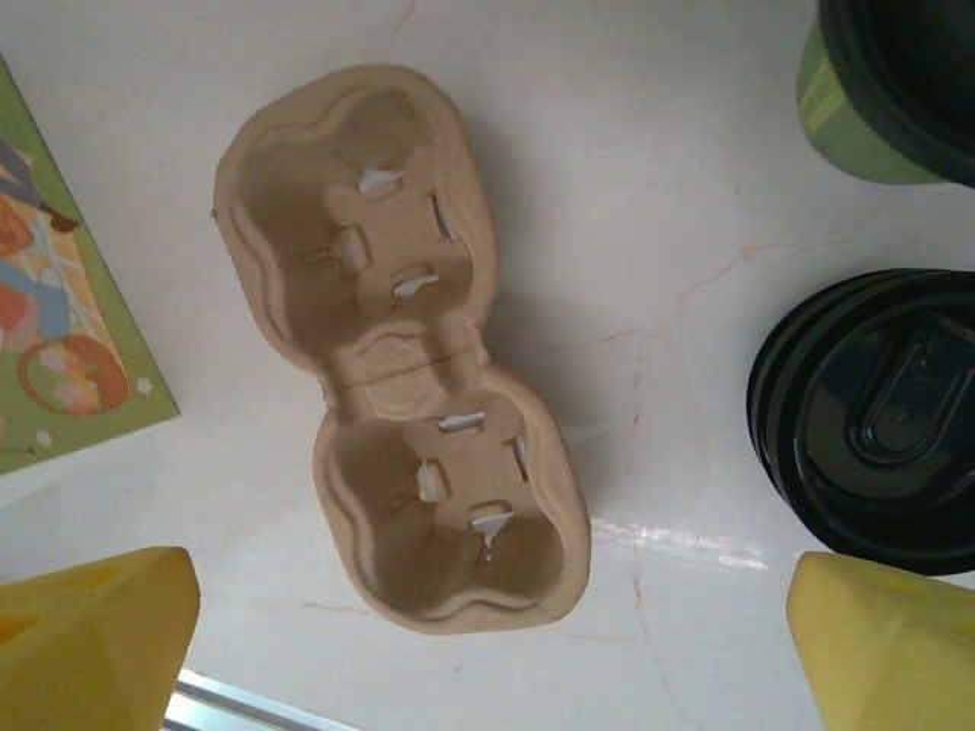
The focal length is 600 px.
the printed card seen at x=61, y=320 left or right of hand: left
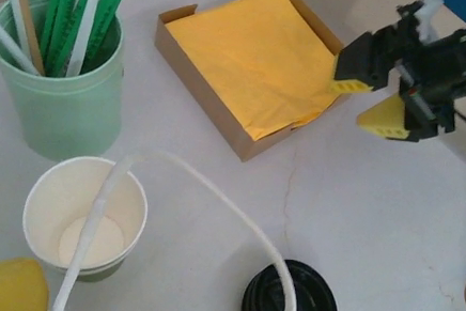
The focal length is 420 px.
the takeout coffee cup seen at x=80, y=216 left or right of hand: left
